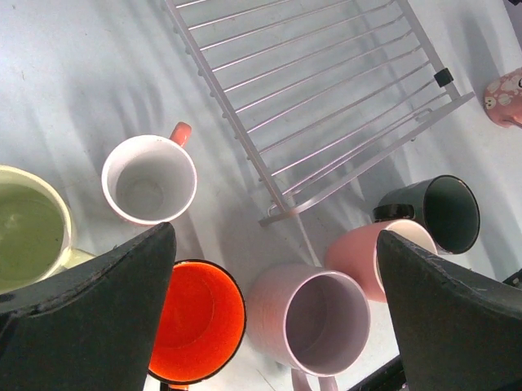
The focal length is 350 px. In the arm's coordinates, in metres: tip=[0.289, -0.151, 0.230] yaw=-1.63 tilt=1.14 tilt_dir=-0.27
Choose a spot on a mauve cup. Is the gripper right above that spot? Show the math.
Mauve cup: pixel (308, 311)
Where the gripper would land: (185, 258)
Error right in the image ~ 0.136 m
Error up in the image ~ -0.057 m
Image right, in the arm's axes = (cos(yaw), sin(yaw)) = (cos(-1.63), sin(-1.63)) = (-0.059, -0.998)
Image up, in the arm's axes = (-sin(yaw), cos(yaw)) = (0.998, -0.059)
Move = error right * image right + error up * image up = 0.136 * (-0.059, -0.998) + (-0.057) * (0.998, -0.059) = (-0.065, -0.132) m
Goal = tip + move = (0.289, -0.151) + (-0.065, -0.132) = (0.224, -0.283) m
Length of the move = sqrt((-0.065)**2 + (-0.132)**2) = 0.147 m
Lined up (within 0.02 m)? 0.147 >= 0.02, so no
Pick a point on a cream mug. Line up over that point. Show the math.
Cream mug: pixel (1, 219)
Where the gripper would land: (185, 258)
Error right in the image ~ -0.153 m
Error up in the image ~ 0.030 m
Image right, in the arm's axes = (cos(yaw), sin(yaw)) = (cos(-1.63), sin(-1.63)) = (-0.059, -0.998)
Image up, in the arm's axes = (-sin(yaw), cos(yaw)) = (0.998, -0.059)
Move = error right * image right + error up * image up = -0.153 * (-0.059, -0.998) + 0.030 * (0.998, -0.059) = (0.039, 0.151) m
Goal = tip + move = (0.289, -0.151) + (0.039, 0.151) = (0.328, 0.000) m
Length of the move = sqrt(0.039**2 + 0.151**2) = 0.156 m
Lined up already (within 0.02 m)? 0.156 >= 0.02, so no
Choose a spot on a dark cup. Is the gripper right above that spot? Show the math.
Dark cup: pixel (435, 201)
Where the gripper would land: (185, 258)
Error right in the image ~ 0.293 m
Error up in the image ~ 0.070 m
Image right, in the arm's axes = (cos(yaw), sin(yaw)) = (cos(-1.63), sin(-1.63)) = (-0.059, -0.998)
Image up, in the arm's axes = (-sin(yaw), cos(yaw)) = (0.998, -0.059)
Move = error right * image right + error up * image up = 0.293 * (-0.059, -0.998) + 0.070 * (0.998, -0.059) = (0.053, -0.297) m
Goal = tip + move = (0.289, -0.151) + (0.053, -0.297) = (0.342, -0.448) m
Length of the move = sqrt(0.053**2 + (-0.297)**2) = 0.302 m
Lined up (within 0.02 m)? 0.302 >= 0.02, so no
